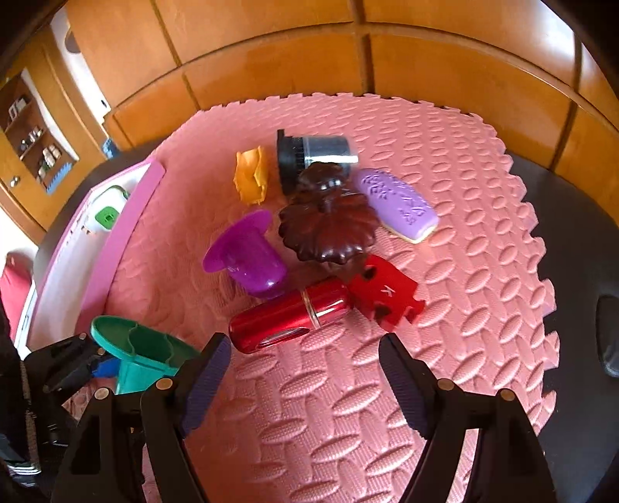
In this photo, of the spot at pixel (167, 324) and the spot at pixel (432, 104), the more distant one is the spot at pixel (432, 104).
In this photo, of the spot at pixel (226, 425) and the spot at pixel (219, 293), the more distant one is the spot at pixel (219, 293).
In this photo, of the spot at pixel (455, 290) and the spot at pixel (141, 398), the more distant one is the spot at pixel (455, 290).
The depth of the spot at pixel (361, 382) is 12.3 centimeters.
